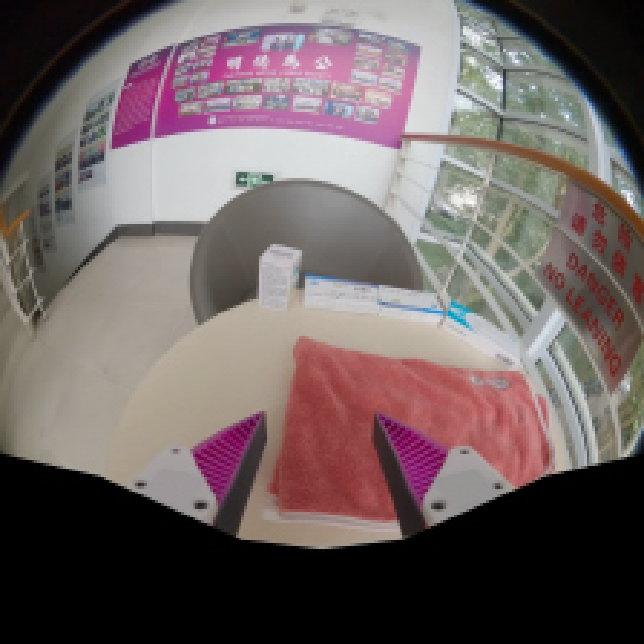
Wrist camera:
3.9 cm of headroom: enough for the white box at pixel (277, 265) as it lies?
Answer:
nope
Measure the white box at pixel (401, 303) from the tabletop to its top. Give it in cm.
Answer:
around 1.8 cm
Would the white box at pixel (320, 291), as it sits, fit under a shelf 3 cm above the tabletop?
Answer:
yep
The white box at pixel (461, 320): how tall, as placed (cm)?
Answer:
around 2.0 cm
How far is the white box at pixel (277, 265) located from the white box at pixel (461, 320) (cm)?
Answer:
around 29.0 cm
